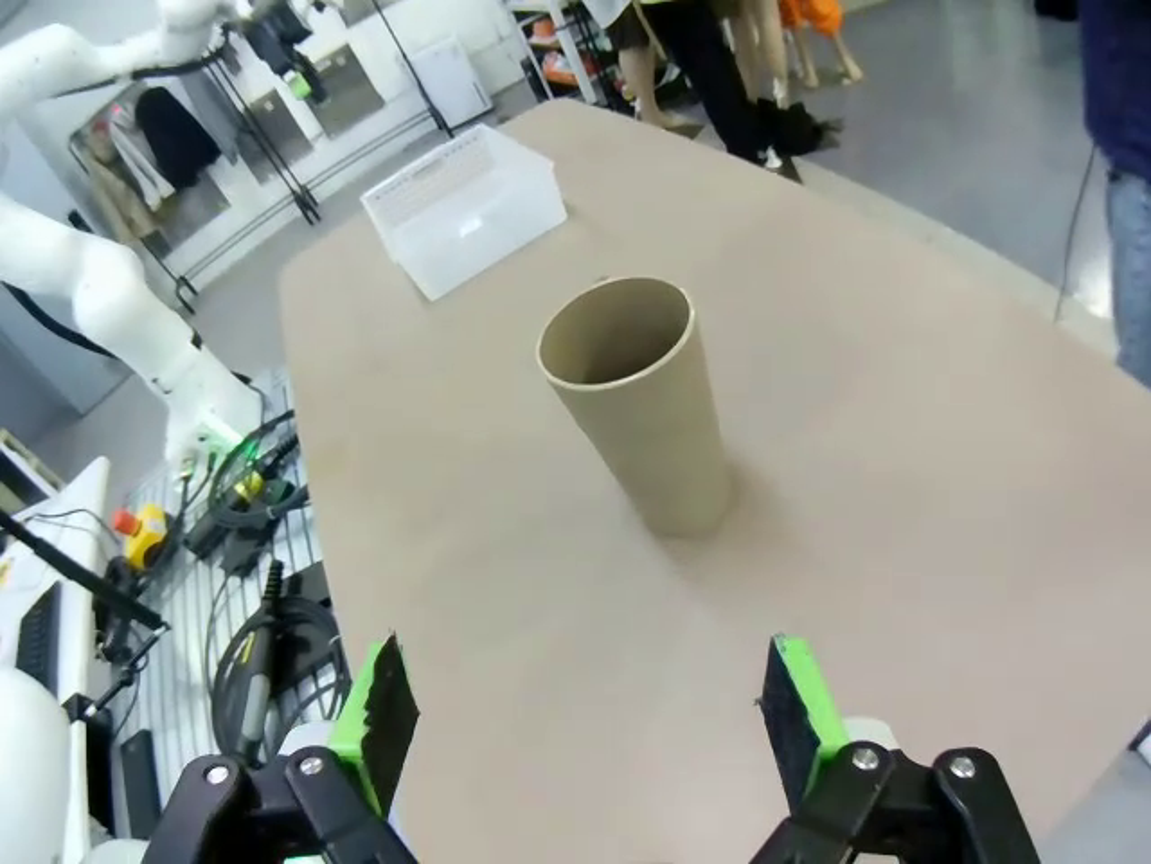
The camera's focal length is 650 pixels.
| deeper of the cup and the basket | The basket. |
